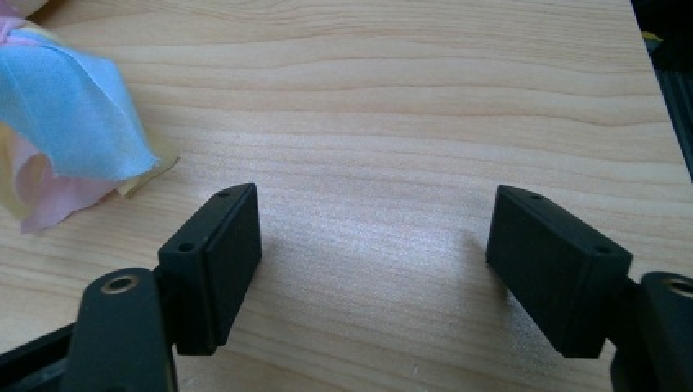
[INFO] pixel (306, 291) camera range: 0.099 m
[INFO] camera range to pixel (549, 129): 0.127 m
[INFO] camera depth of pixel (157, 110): 0.132 m
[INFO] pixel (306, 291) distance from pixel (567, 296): 0.063 m
